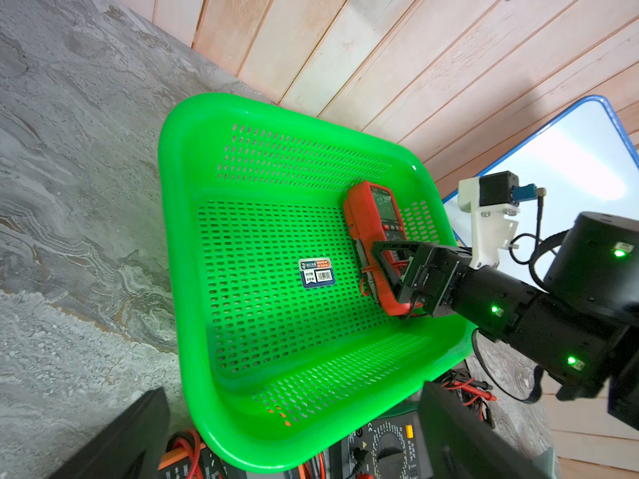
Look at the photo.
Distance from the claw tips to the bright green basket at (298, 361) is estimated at twenty-one centimetres.
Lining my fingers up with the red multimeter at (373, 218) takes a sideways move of ten centimetres to the right.
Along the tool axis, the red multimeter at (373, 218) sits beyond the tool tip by twenty-six centimetres.
